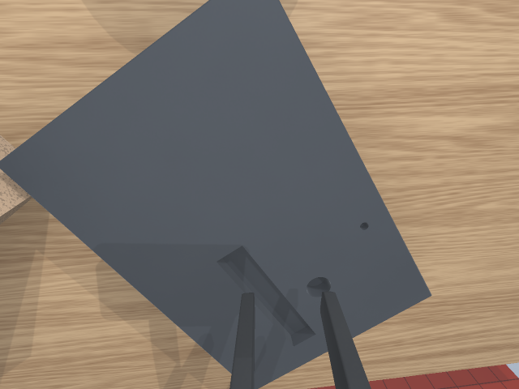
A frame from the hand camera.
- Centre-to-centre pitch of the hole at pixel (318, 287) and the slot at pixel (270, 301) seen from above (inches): 1.1in
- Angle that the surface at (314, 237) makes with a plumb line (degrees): 90°
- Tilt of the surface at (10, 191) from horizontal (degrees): 90°
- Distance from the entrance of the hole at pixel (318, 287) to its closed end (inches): 0.4in
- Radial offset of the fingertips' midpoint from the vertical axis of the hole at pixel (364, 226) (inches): 1.8in
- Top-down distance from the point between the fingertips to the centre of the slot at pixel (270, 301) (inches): 1.1in
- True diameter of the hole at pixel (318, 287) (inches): 0.5in
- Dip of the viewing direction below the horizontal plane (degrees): 66°
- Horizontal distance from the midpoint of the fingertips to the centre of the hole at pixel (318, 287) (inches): 1.2in
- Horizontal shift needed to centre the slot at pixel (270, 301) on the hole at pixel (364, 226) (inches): 2.5in
